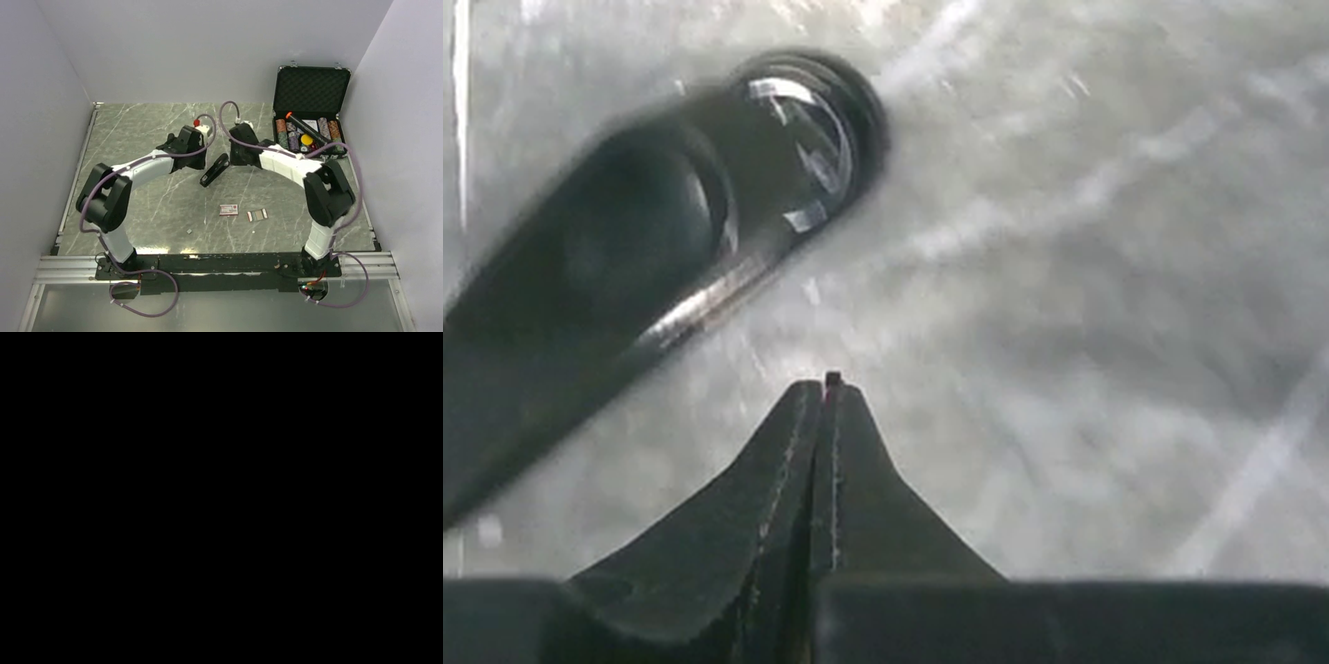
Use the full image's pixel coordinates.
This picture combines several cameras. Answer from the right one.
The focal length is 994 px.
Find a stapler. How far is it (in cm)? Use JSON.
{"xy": [602, 315], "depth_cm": 15.0}
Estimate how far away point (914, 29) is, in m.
0.198
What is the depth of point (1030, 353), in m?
0.207
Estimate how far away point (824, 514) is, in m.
0.094
